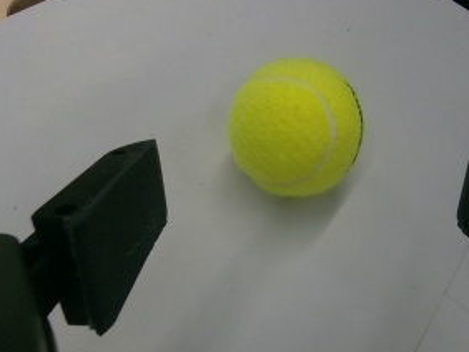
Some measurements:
- estimated width of the tennis ball: 6.0 cm.
